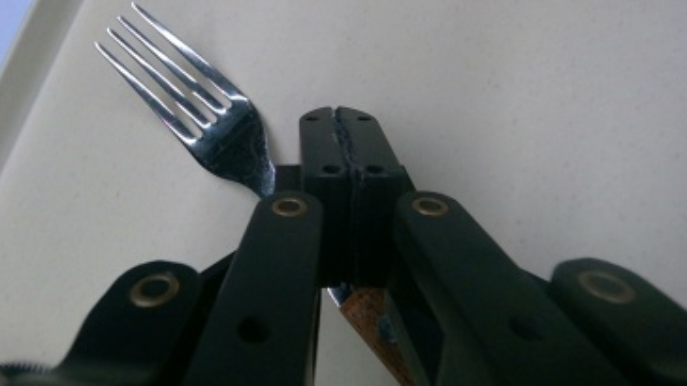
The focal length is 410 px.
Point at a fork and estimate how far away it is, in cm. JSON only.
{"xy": [228, 144], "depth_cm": 12.3}
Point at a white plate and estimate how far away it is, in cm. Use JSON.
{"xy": [512, 46], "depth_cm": 10.5}
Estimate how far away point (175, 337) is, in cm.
5.1
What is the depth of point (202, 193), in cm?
12.2
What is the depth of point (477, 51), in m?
0.107
